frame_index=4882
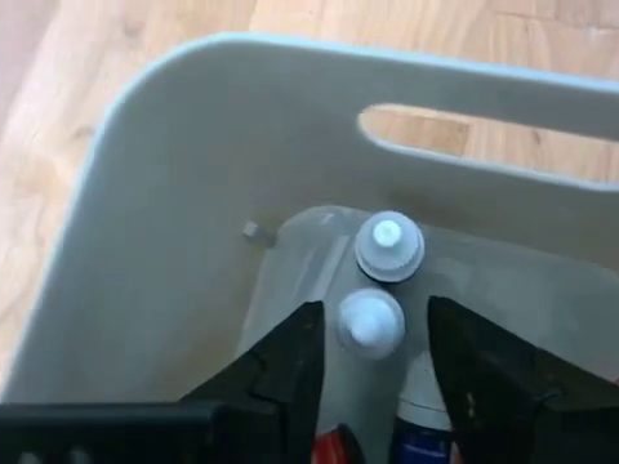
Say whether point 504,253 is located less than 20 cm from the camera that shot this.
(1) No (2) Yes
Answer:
2
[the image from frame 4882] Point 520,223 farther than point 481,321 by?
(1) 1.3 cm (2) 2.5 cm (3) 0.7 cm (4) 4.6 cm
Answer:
2
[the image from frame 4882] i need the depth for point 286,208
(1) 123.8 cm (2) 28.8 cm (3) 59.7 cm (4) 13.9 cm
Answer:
4
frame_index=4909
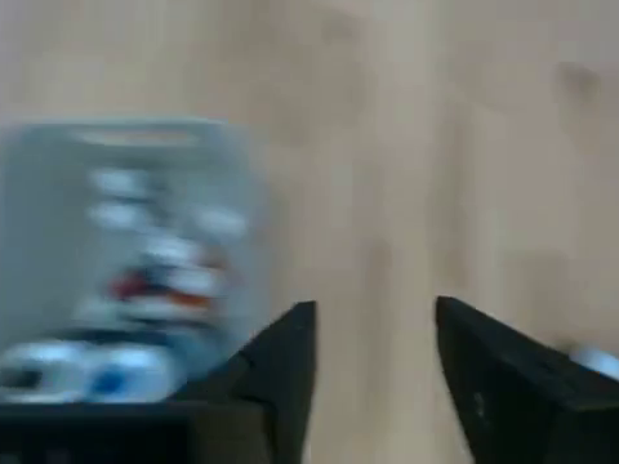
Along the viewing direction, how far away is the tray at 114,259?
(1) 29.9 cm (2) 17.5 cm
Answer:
1
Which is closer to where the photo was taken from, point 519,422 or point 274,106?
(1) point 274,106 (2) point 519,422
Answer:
2
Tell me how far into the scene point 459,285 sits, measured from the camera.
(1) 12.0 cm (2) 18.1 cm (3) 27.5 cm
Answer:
3
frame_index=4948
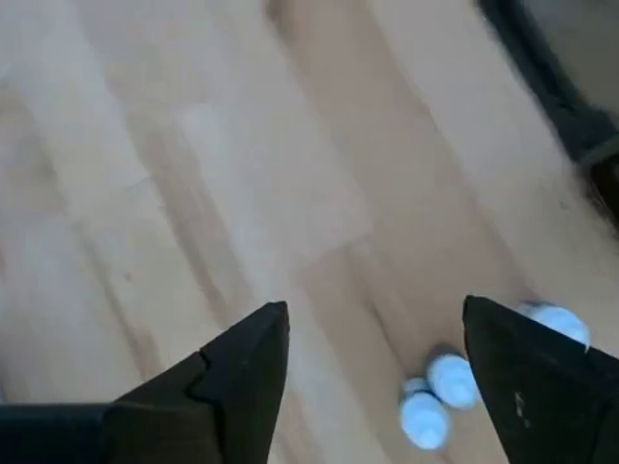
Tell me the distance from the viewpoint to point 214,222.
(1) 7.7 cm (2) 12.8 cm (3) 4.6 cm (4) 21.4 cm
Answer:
4
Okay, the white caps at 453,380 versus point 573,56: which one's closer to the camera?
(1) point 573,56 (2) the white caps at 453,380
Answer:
2
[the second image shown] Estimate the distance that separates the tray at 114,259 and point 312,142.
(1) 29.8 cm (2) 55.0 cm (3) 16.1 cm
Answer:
3
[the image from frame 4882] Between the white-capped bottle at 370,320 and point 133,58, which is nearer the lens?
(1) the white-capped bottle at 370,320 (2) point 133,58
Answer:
1
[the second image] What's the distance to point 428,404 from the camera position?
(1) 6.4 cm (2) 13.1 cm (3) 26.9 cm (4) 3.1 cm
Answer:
3
